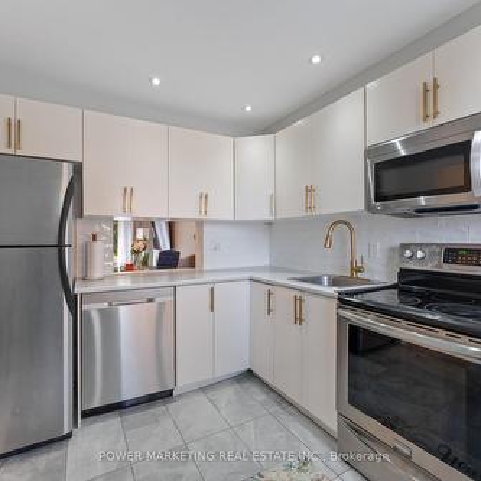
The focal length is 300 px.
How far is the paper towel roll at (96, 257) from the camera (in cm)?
240.6
